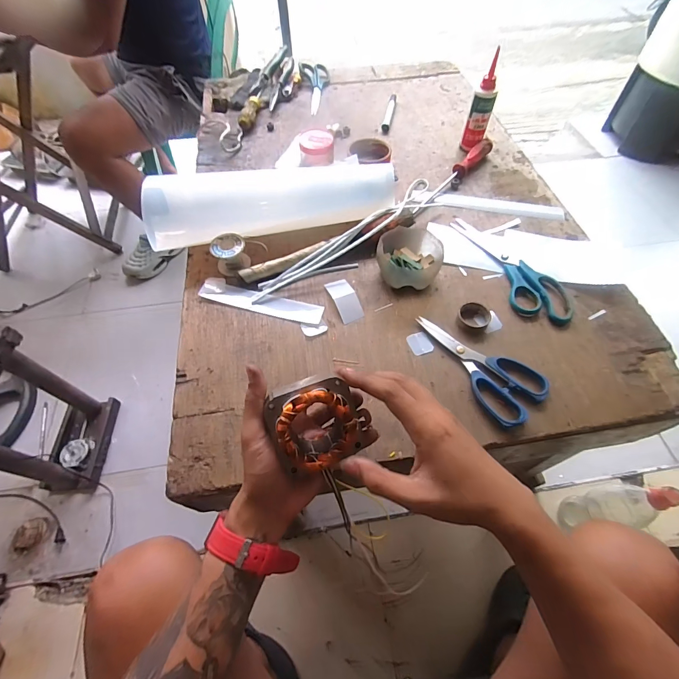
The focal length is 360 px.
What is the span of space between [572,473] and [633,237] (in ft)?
3.234

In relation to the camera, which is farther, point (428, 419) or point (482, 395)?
point (482, 395)

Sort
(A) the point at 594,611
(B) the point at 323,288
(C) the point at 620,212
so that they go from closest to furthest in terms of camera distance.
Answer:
(A) the point at 594,611 < (B) the point at 323,288 < (C) the point at 620,212

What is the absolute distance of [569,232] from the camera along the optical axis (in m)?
0.590

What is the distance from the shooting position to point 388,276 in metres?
0.513

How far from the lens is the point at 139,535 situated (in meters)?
0.964

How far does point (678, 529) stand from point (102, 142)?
1.814 metres

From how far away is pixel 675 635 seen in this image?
0.296 m

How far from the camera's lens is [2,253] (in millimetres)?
1396

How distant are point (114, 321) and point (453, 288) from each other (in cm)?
134.4

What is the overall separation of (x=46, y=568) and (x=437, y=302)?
3.948 feet

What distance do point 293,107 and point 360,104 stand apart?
6.07 inches

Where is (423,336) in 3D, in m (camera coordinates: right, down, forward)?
(0.113, -0.004, 0.480)

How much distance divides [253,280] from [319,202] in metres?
0.218

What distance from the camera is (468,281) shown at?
537mm

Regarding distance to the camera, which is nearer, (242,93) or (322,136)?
(322,136)

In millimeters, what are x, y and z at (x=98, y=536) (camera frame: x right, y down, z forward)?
(-634, 519, 940)

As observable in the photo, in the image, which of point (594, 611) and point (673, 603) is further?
point (673, 603)

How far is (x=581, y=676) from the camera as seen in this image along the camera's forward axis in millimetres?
279

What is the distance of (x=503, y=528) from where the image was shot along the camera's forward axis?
27.3 cm

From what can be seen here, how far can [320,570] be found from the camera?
2.487 feet

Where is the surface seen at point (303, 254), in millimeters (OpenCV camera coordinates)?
(-54, -128, 540)

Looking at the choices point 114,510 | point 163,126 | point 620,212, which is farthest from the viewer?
point 620,212
